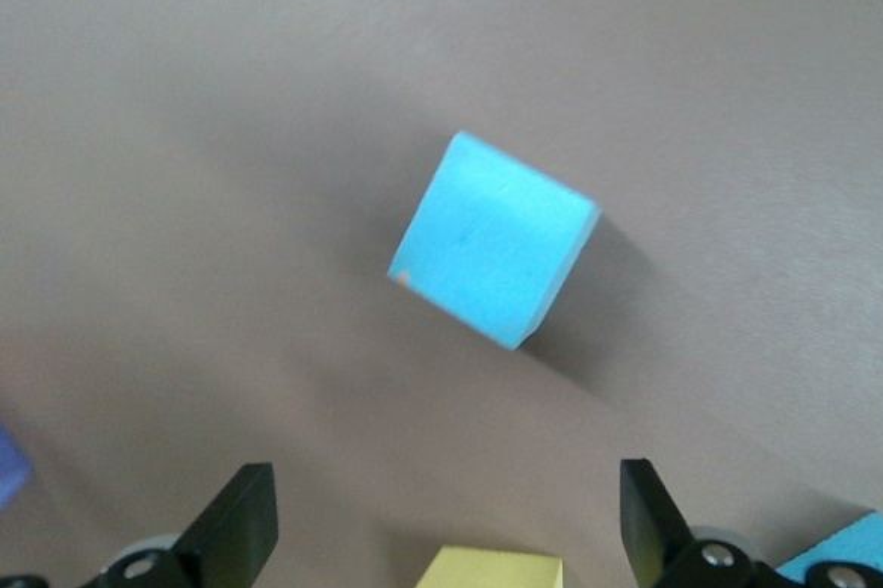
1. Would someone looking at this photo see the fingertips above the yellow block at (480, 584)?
Yes.
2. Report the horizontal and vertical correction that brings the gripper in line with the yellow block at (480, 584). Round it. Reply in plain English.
Needs 0.01 metres to the right and 0.09 metres down to point at the yellow block at (480, 584).
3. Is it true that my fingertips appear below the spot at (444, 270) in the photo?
Yes.
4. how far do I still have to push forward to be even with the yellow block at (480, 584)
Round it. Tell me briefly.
About 0.08 metres.
